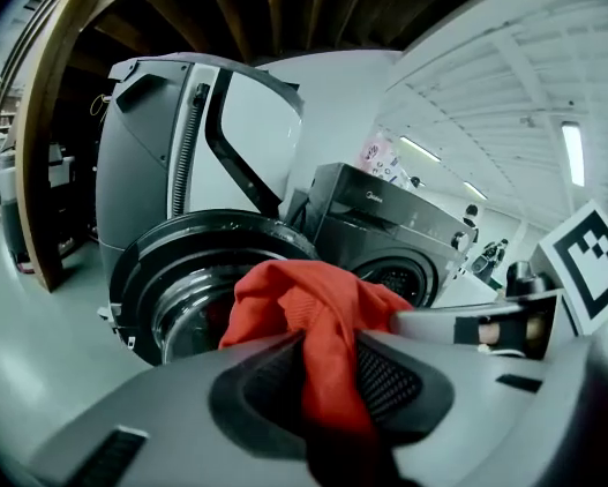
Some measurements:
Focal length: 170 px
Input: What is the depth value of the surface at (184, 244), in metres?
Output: 0.23 m
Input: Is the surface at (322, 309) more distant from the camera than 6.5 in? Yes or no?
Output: no
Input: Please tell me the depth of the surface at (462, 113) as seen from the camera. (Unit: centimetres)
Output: 156 cm
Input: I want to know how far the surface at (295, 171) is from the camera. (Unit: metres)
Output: 1.66 m
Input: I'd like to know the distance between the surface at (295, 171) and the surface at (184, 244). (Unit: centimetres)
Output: 161 cm
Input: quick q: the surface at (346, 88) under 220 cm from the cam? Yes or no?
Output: yes
